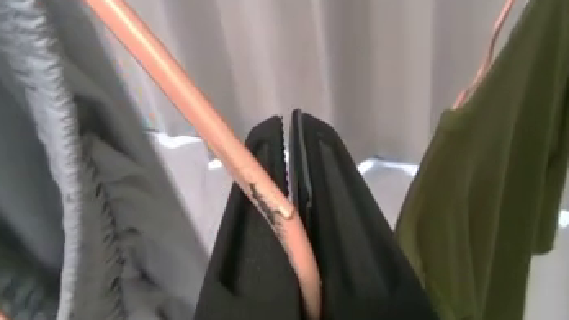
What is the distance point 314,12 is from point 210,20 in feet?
1.019

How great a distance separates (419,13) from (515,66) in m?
0.819

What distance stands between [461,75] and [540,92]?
860 millimetres

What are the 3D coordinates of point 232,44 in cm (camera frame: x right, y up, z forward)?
(-14.9, 32.5, 147.9)

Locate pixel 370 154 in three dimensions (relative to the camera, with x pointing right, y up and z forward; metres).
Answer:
(0.247, 0.018, 1.584)

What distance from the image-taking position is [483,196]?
20.70 inches

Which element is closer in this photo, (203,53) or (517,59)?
(517,59)

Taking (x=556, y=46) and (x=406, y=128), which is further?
(x=406, y=128)

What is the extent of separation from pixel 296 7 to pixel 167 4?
1.117 feet

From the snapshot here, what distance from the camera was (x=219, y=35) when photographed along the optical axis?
1470mm

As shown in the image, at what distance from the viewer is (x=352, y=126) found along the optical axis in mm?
1498

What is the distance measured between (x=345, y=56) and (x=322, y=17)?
0.120 meters

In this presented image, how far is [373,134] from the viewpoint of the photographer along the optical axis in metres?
1.533

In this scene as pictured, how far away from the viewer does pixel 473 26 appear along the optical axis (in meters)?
1.207

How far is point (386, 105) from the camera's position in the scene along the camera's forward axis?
1.447 meters

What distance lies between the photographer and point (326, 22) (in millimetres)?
1285

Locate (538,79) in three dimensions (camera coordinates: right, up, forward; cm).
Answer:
(21.6, 6.9, 46.7)

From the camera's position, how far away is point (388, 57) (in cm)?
133.3

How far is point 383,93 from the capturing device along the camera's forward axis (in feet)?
4.668

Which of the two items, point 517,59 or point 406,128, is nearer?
point 517,59

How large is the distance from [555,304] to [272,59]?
2.993ft
